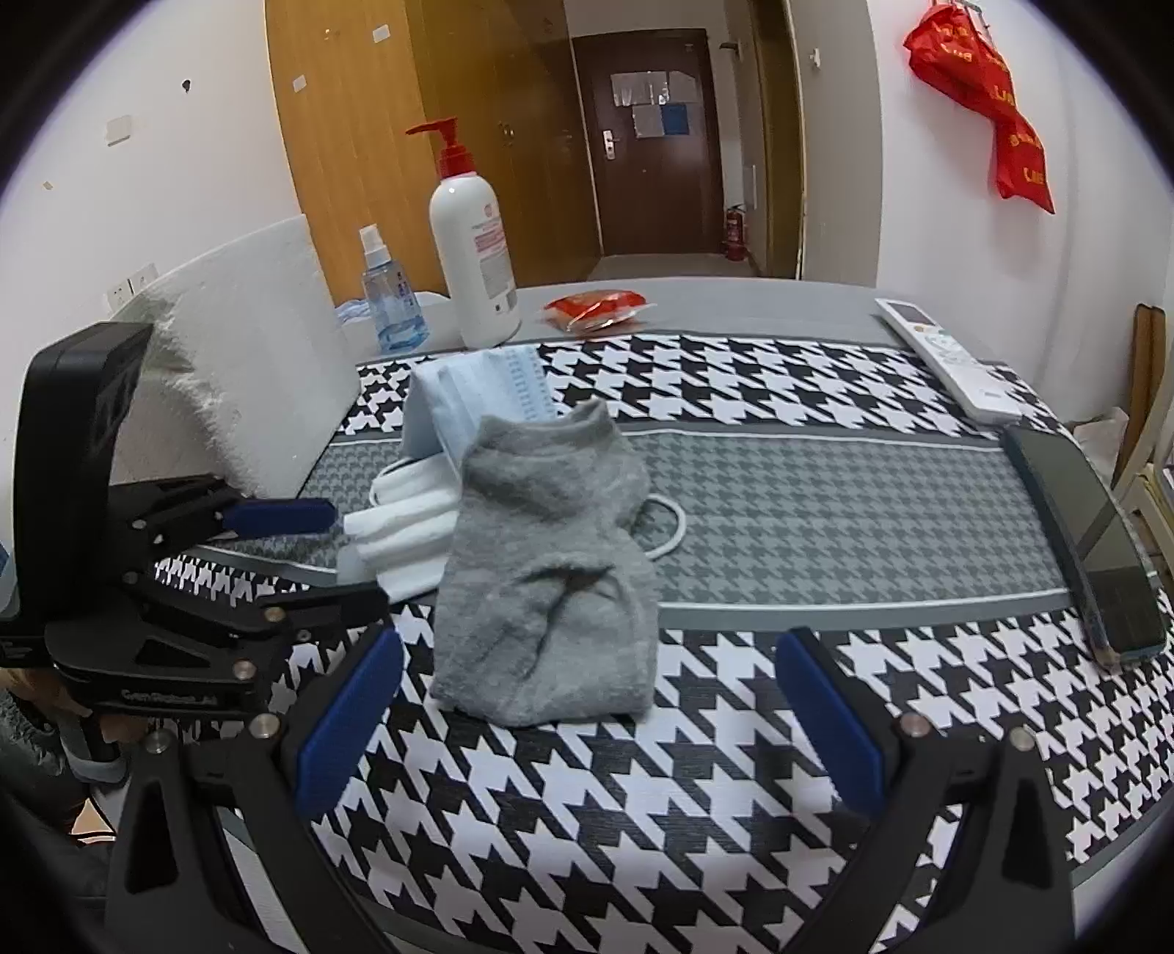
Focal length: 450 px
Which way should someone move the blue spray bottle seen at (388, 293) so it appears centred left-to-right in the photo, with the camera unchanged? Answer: Right
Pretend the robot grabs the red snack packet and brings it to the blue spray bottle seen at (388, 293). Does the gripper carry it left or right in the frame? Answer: Left
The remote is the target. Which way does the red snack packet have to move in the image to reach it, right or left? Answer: Right
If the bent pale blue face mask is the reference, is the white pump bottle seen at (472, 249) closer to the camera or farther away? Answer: Farther
